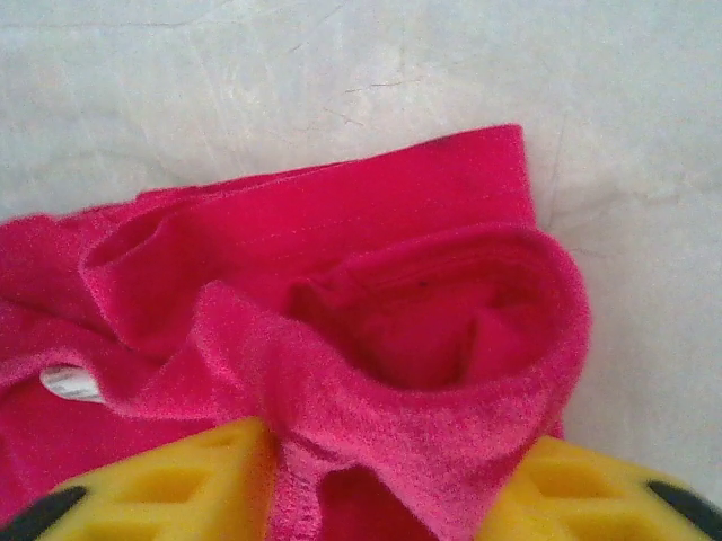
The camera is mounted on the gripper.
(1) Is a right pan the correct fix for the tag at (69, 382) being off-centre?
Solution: no
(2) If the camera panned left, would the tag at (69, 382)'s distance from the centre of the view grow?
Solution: no
